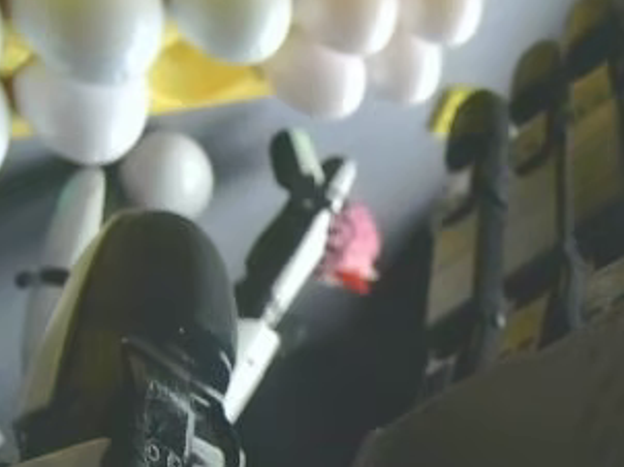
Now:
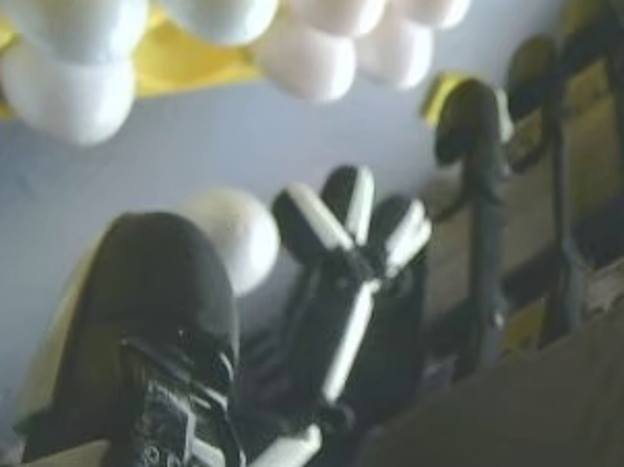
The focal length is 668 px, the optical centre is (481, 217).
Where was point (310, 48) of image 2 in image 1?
[322, 65]
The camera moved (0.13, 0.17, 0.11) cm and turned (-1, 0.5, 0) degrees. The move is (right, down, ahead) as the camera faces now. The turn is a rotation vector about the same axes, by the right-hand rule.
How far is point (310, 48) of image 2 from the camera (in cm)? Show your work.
In image 1: (322, 65)
Lens distortion: small
Corrected for the turn = (322, 65) rotated by (1, -0.5, 0) degrees = (315, 52)
Parallax in x = 315 − 310 = 5 px, too small to triangulate
Estimated depth ≈ 24.5 cm
